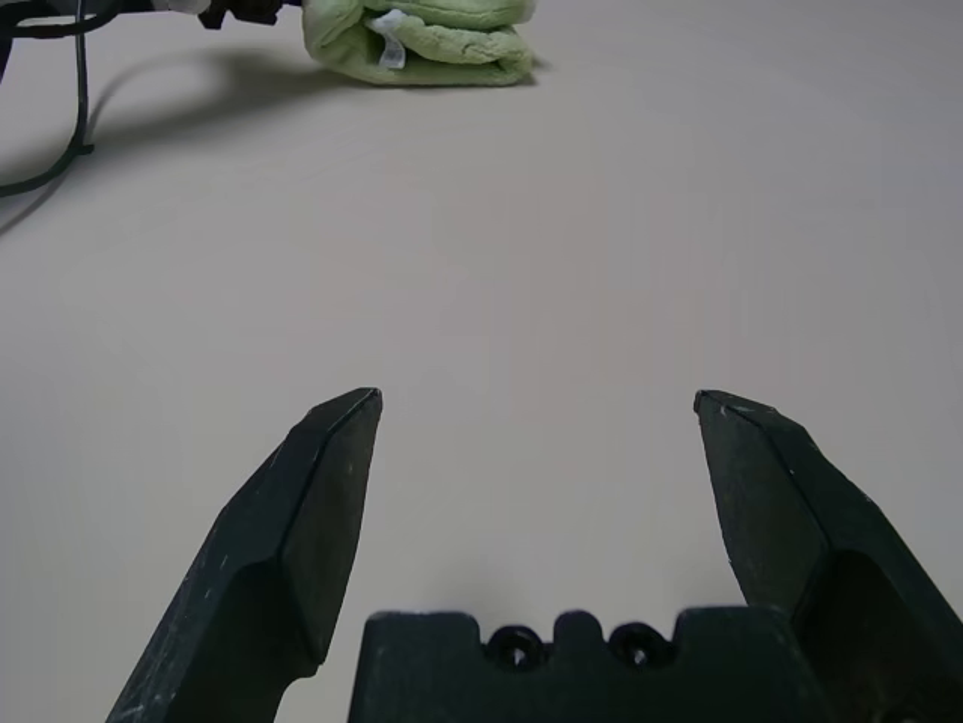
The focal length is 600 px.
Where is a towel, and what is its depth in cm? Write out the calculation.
Location: (376, 41)
Opposite edges: (306, 42), (524, 42)
Apparent size = 524 - 306 = 218 px
Physical size: about 17.5 cm
Depth = focal length * physical size / apparent size = 600 * 17.5 / 218 = 48.2 cm
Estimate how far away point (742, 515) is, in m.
0.101
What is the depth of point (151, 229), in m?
0.319
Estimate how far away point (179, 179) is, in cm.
36.0
